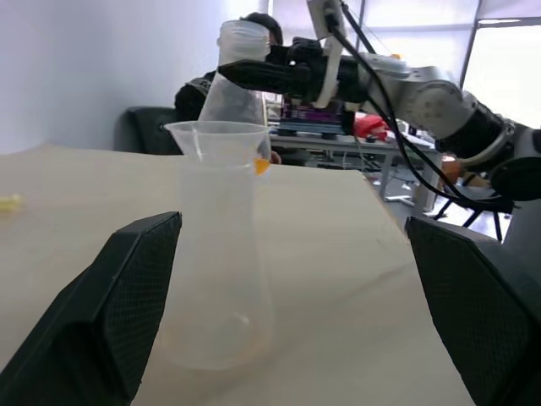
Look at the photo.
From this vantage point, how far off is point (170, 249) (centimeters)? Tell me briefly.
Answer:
Along the camera's viewing axis, point (170, 249) is 8.9 cm out.
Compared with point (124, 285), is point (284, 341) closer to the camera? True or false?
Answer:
false
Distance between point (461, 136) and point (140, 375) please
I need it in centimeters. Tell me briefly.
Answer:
The distance from point (461, 136) to point (140, 375) is 35.9 cm.
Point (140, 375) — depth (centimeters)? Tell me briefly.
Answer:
The camera's distance to point (140, 375) comes out to 7.2 cm.
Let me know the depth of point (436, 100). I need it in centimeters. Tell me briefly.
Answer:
Point (436, 100) has a depth from the camera of 31.4 cm.
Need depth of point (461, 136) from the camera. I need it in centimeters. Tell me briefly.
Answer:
The camera's distance to point (461, 136) comes out to 33.4 cm.
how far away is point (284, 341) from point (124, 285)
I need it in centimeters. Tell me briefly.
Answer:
Point (124, 285) and point (284, 341) sit about 18.2 cm from each other.
